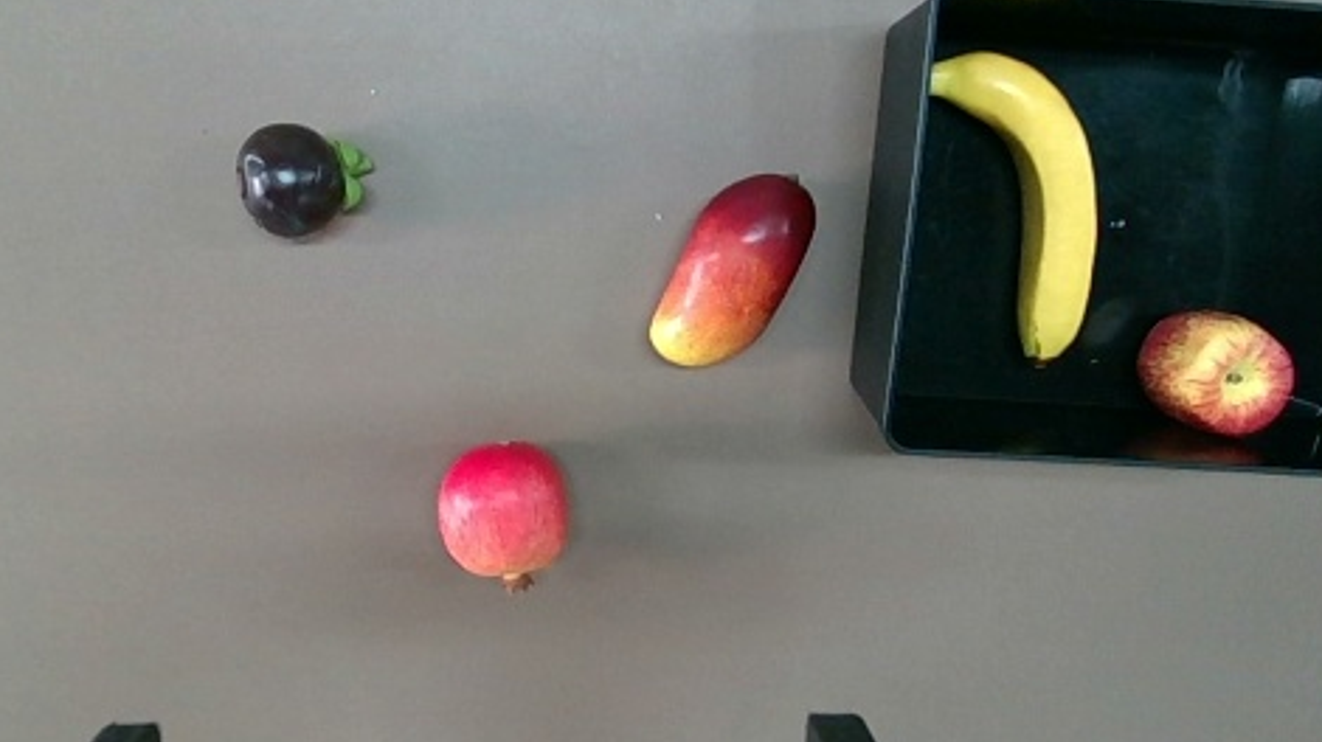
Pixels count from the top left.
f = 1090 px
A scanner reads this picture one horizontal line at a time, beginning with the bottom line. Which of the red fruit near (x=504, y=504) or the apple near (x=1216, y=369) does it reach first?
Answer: The red fruit.
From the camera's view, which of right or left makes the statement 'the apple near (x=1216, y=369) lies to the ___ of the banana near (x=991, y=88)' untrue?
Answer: Left.
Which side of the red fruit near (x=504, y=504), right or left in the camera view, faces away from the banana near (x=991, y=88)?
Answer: Left.
